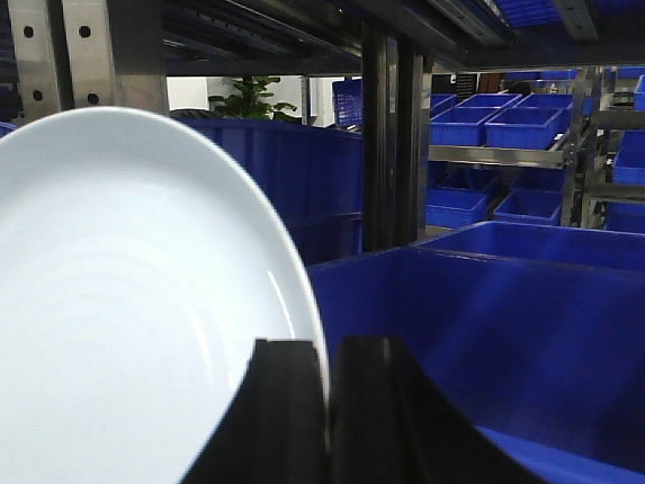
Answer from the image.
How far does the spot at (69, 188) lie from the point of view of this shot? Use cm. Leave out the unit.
18.5
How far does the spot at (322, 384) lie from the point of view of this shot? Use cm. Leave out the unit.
10.1
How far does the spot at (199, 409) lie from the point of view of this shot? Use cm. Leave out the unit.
17.0
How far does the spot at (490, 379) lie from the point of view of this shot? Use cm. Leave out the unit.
67.6
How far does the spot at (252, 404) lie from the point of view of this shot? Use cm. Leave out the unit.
9.3
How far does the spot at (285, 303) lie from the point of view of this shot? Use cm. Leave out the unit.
16.1
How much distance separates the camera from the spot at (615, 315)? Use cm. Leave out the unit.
57.3
